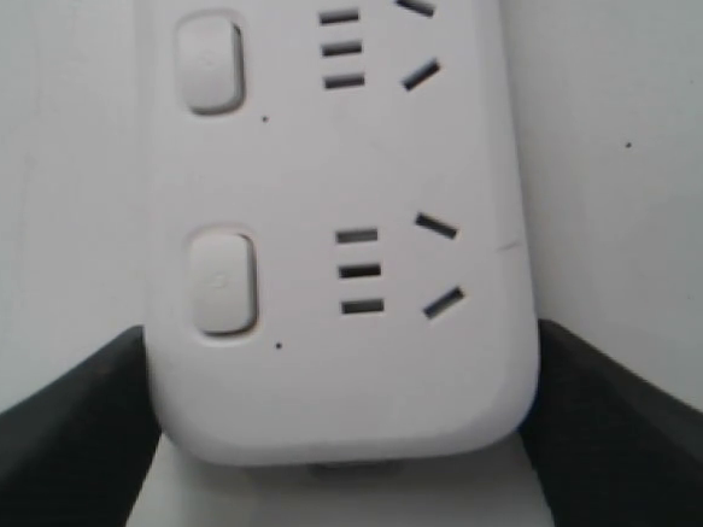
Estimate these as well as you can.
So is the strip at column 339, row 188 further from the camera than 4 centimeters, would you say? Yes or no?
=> Yes.
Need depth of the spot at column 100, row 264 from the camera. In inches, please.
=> 5.6 inches.
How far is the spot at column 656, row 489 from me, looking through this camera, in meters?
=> 0.080 meters.
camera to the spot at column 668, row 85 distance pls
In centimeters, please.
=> 13.1 centimeters.
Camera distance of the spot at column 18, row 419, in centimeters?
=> 8.2 centimeters.
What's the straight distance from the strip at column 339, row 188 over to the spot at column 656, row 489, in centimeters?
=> 6.4 centimeters.
